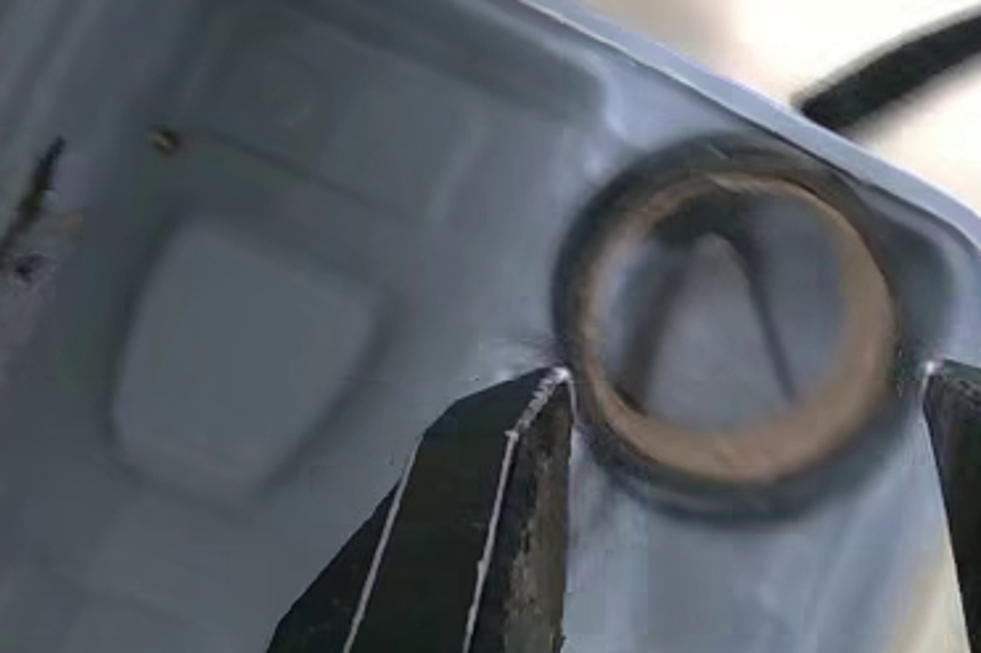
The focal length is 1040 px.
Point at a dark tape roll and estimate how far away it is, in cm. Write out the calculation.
Position in the image: (791, 458)
Endpoints: (685, 143), (778, 518)
Size in the image = sqrt((778 - 685)^2 + (518 - 143)^2) = 386 px
Real size: about 4.7 cm
Depth = focal length * real size / size in the image = 1040 * 4.7 / 386 = 12.7 cm
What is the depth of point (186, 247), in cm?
12.3
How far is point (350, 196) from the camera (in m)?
0.126
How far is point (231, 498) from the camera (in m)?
0.125
